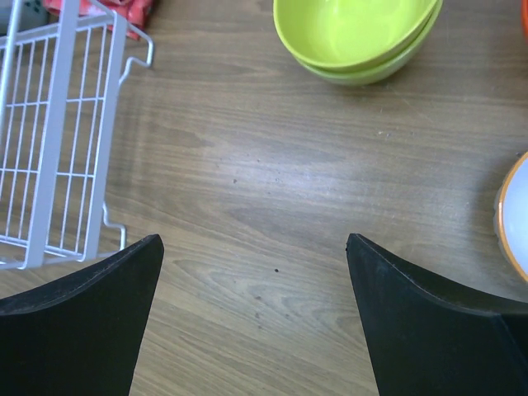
Would the centre of the photo get closer to the red cloth near (138, 12) if the red cloth near (138, 12) were nudged slightly rightward?
Yes.
When the white bowl near (512, 197) is dragged toward the photo's centre, which side of it trails, left or right?
Right.
If the green bowl near (369, 76) had to be moved to sit on the centre marker, should it go right or left?
Left.
